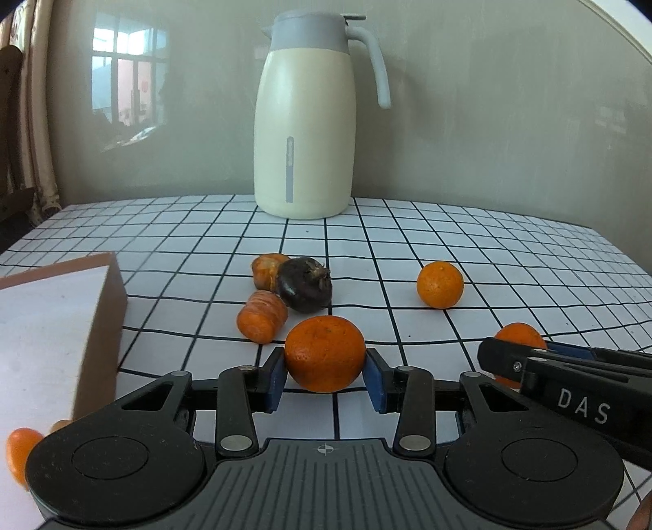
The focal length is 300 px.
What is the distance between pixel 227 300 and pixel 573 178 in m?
0.684

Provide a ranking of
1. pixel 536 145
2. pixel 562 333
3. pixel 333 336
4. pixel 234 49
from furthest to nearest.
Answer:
pixel 536 145, pixel 234 49, pixel 562 333, pixel 333 336

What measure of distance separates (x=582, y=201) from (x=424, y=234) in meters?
0.482

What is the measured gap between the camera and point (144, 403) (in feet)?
0.245

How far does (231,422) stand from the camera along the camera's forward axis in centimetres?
6.9

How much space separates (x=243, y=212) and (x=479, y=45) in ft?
1.569

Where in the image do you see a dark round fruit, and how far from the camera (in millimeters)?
(305, 284), 209 millimeters

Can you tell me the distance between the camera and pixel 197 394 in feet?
0.290

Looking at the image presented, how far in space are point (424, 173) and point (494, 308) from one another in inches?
12.30

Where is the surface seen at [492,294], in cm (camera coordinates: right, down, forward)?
(15.7, 1.2, 25.7)

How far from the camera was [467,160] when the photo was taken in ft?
1.505

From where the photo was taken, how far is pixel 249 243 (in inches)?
12.42

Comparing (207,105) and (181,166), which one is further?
(181,166)

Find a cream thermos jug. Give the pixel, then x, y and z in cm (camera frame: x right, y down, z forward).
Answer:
(304, 122), at (-2.5, -17.8, 30.9)

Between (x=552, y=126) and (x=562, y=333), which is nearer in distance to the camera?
(x=562, y=333)

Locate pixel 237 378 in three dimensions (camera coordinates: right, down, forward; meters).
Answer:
(-0.029, 0.031, 0.093)

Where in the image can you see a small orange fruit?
[20,451]

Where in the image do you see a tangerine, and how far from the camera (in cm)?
(324,352), 13.0 cm

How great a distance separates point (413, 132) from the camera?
43.8 centimetres

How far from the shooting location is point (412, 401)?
79 millimetres

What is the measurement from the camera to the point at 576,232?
0.446 meters
